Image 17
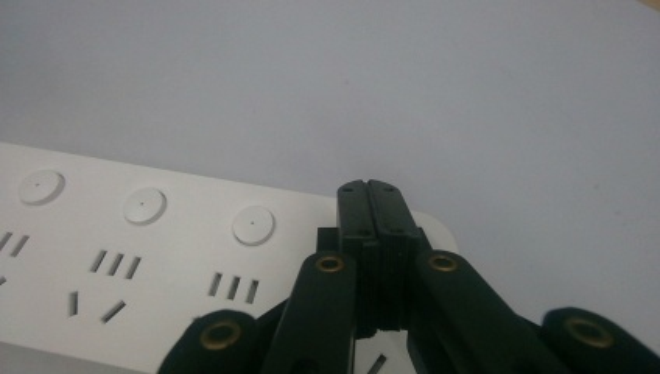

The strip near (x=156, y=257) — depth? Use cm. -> around 11.5cm
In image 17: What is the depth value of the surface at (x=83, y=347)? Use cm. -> around 10.2cm
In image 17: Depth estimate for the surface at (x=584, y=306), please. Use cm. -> around 13.9cm
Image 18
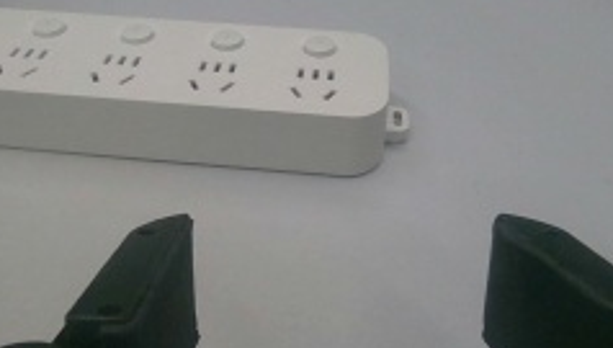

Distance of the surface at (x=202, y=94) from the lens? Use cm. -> around 22.6cm
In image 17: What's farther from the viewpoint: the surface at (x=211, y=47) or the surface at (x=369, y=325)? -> the surface at (x=211, y=47)
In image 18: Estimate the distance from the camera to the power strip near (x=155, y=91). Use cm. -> around 22.6cm
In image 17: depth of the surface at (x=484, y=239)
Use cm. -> around 15.3cm
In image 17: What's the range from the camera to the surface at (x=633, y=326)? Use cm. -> around 13.5cm
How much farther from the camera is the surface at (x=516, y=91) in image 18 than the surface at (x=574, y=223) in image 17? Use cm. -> 14.1cm
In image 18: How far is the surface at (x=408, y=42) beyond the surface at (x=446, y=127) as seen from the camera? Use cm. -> around 5.8cm
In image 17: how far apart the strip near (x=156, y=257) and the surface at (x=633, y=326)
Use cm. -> around 18.4cm
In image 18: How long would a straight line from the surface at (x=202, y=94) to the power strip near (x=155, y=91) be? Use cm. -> around 1.9cm
